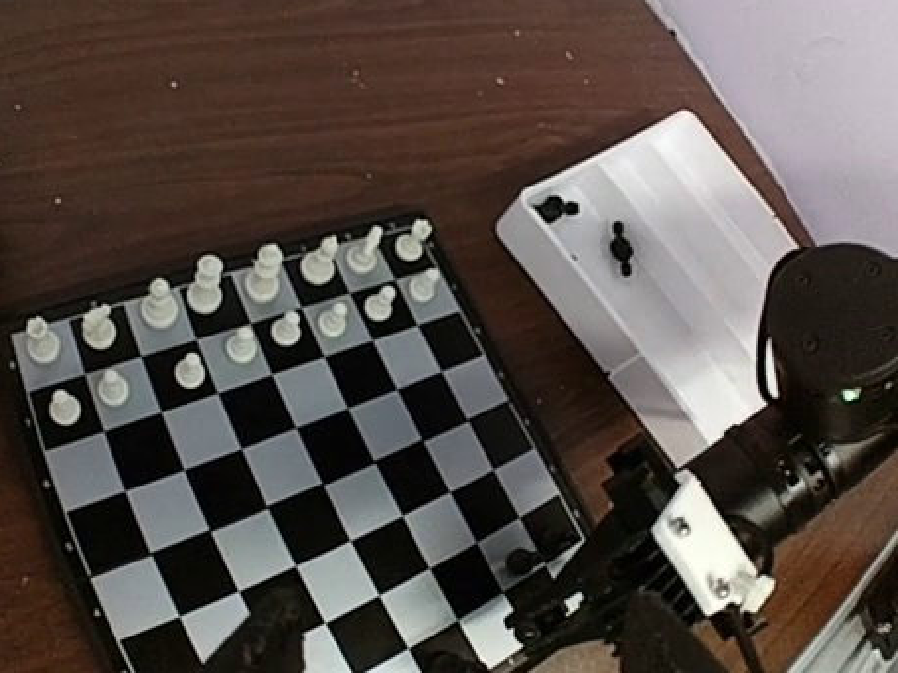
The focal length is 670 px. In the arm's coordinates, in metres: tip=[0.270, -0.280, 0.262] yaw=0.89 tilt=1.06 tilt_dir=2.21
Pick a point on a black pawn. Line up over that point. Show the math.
Black pawn: pixel (450, 672)
Going straight down, the gripper lands at: (256, 645)
Gap right in the image ≈ 0.096 m
Gap up in the image ≈ -0.007 m
Image right, in the arm's axes = (cos(yaw), sin(yaw)) = (cos(0.89), sin(0.89)) = (0.629, 0.777)
Image up, in the arm's axes = (-sin(yaw), cos(yaw)) = (-0.777, 0.629)
Move = gap right * image right + gap up * image up = 0.096 * (0.629, 0.777) + (-0.007) * (-0.777, 0.629) = (0.066, 0.070) m
New position = tip + move = (0.270, -0.280) + (0.066, 0.070) = (0.336, -0.210) m
Length of the move = sqrt(0.066^2 + 0.070^2) = 0.096 m
Lined up to begin with (within 0.02 m)? 0.096 >= 0.02, so no
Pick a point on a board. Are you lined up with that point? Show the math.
Board: pixel (364, 470)
Going straight down, the gripper lands at: (256, 645)
Gap right in the image ≈ 0.045 m
Gap up in the image ≈ 0.096 m
Image right, in the arm's axes = (cos(yaw), sin(yaw)) = (cos(0.89), sin(0.89)) = (0.629, 0.777)
Image up, in the arm's axes = (-sin(yaw), cos(yaw)) = (-0.777, 0.629)
Move = gap right * image right + gap up * image up = 0.045 * (0.629, 0.777) + 0.096 * (-0.777, 0.629) = (-0.046, 0.095) m
New position = tip + move = (0.270, -0.280) + (-0.046, 0.095) = (0.224, -0.185) m
Length of the move = sqrt((-0.046)^2 + 0.095^2) = 0.106 m
Lined up (within 0.02 m)? 0.106 >= 0.02, so no
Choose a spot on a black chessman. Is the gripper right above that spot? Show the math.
Black chessman: pixel (622, 247)
Going straight down, the gripper lands at: (256, 645)
Gap right in the image ≈ 0.237 m
Gap up in the image ≈ 0.296 m
Image right, in the arm's axes = (cos(yaw), sin(yaw)) = (cos(0.89), sin(0.89)) = (0.629, 0.777)
Image up, in the arm's axes = (-sin(yaw), cos(yaw)) = (-0.777, 0.629)
Move = gap right * image right + gap up * image up = 0.237 * (0.629, 0.777) + 0.296 * (-0.777, 0.629) = (-0.081, 0.370) m
New position = tip + move = (0.270, -0.280) + (-0.081, 0.370) = (0.189, 0.090) m
Length of the move = sqrt((-0.081)^2 + 0.370^2) = 0.379 m
Lined up (within 0.02 m)? 0.379 >= 0.02, so no
